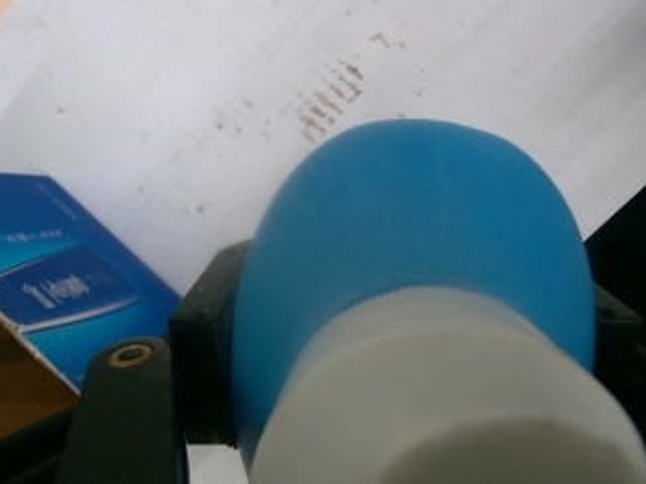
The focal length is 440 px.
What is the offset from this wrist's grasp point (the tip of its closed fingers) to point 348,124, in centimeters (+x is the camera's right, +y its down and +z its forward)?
(0.9, -11.2, 27.4)

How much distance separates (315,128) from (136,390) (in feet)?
1.122

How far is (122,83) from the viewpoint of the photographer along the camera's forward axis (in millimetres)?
394

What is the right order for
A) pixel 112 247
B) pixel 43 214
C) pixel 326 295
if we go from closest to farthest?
pixel 326 295 < pixel 43 214 < pixel 112 247

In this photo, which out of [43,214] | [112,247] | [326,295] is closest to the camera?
[326,295]

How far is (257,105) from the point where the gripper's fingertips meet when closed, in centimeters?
31.4

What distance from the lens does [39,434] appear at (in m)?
0.078

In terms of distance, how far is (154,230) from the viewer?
0.411m

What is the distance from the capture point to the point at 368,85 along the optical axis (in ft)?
1.253

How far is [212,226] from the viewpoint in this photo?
40.8 cm

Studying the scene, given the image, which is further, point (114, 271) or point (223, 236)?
point (223, 236)

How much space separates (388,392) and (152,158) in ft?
1.291

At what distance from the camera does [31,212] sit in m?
0.348

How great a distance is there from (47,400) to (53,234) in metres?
0.127

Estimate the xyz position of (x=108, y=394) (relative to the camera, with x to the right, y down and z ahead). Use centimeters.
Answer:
(-3.5, 2.5, 7.2)

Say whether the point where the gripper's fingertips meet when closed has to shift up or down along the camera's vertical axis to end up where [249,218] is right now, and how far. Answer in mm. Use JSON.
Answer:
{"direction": "up", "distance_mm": 29}

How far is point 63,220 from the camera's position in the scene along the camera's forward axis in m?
0.372

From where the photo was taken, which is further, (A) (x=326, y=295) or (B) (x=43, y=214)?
(B) (x=43, y=214)

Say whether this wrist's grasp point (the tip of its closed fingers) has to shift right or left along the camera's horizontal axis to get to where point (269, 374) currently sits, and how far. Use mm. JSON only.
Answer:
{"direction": "left", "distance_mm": 24}

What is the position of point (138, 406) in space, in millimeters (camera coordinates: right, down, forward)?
(-29, 26, 70)

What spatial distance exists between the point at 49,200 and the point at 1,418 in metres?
0.172

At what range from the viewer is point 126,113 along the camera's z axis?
397 millimetres

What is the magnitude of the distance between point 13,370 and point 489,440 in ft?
1.301

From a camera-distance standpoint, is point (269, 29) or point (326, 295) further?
point (269, 29)

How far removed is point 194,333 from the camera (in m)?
0.088

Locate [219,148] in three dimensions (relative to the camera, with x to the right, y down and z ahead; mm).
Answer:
(-93, -84, 397)
